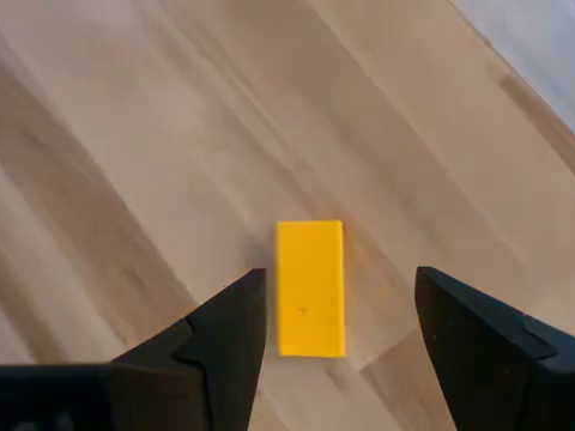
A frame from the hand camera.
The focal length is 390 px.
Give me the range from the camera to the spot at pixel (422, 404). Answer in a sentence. It's about 176 mm away.
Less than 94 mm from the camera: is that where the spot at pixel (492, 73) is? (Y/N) N
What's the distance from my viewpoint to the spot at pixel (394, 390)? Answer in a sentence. That's 178 mm.
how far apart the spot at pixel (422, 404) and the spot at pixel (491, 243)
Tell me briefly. About 81 mm, straight-line.
